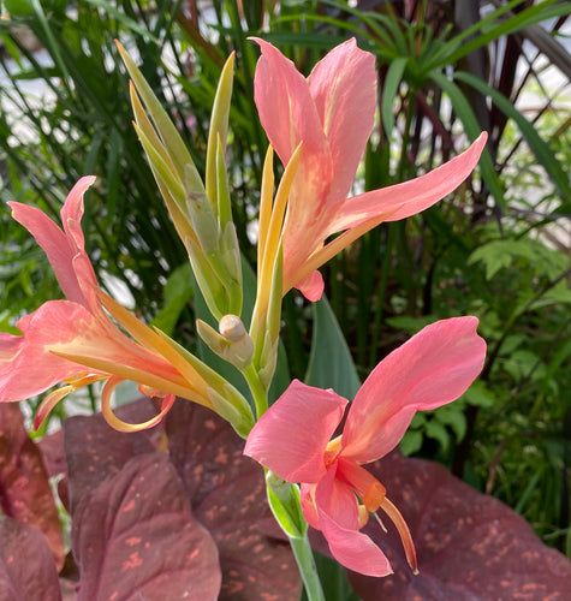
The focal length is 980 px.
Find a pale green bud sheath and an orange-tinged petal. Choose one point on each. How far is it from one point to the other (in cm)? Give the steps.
Pale green bud sheath: pixel (219, 130), depth ≈ 37.0 cm
Orange-tinged petal: pixel (345, 108), depth ≈ 38.2 cm
Gap across the image ≈ 4.9 cm
Depth gap = 38.2 − 37.0 = 1.2 cm
Distance = √(gap across the image² + depth gap²) = √(4.9² + 1.2²) = 5.0 cm
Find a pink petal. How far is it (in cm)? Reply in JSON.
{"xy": [285, 137], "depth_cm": 37.8}
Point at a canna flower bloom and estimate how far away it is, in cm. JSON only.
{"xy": [334, 156], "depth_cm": 39.0}
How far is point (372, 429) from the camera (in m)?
0.360
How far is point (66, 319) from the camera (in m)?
0.371
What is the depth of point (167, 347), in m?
0.383
